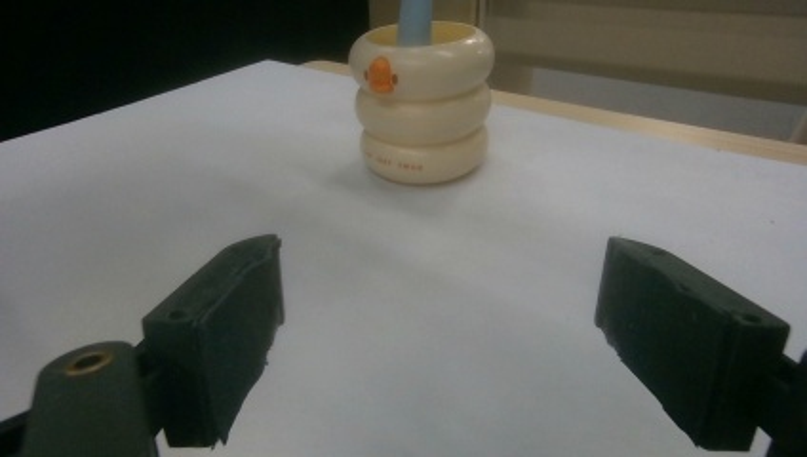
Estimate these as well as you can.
The vector from the blue stem at (415, 21) to the cream holder at (425, 99) has a length of 2.0 inches.
Side to side, the width of the cream holder is about 3.8 inches.
